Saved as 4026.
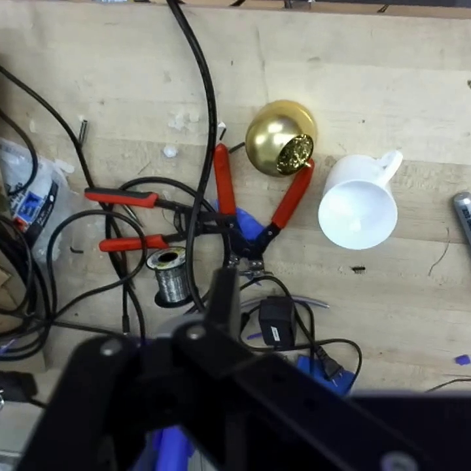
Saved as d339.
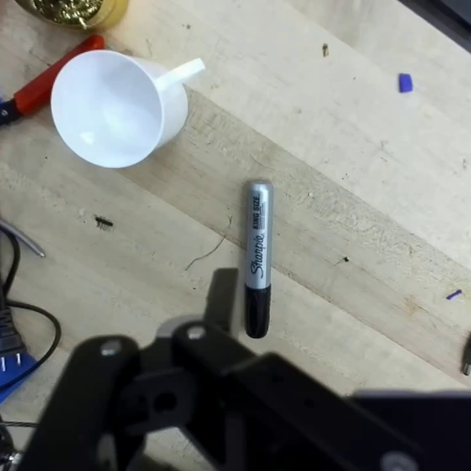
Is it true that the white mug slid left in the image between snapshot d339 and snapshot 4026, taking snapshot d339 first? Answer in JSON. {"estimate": "no"}
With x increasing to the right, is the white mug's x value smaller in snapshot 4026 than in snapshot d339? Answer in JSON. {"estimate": "no"}
